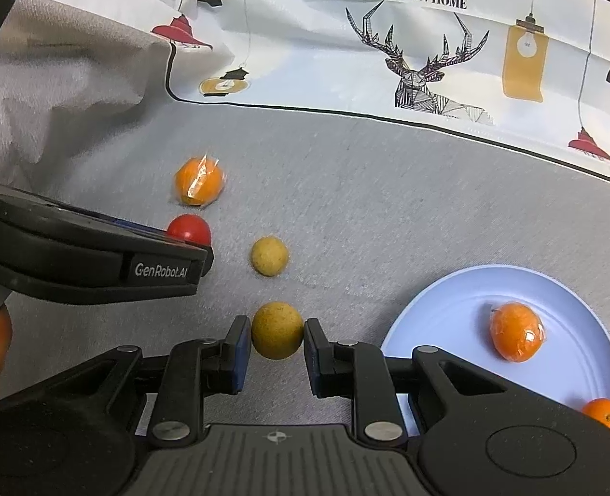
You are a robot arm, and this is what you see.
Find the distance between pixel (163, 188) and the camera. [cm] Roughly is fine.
~31 cm.
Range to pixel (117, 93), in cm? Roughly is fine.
~28 cm.
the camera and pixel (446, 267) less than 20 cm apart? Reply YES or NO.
NO.
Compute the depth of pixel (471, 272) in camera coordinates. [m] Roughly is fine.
~0.23 m.
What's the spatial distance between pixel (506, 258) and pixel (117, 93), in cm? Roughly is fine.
~37 cm.
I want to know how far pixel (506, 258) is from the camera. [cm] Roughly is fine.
~27 cm.
